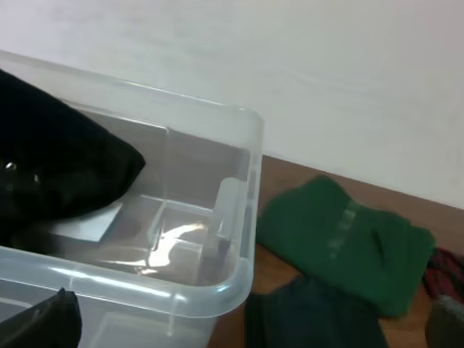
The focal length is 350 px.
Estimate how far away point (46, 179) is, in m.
0.321
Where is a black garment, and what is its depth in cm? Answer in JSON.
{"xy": [314, 334], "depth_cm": 25.8}
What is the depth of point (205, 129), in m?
0.372
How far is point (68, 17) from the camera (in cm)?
55.1
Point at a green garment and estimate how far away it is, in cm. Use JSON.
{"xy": [350, 244], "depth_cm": 35.6}
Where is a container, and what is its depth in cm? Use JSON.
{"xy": [151, 258], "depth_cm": 33.4}
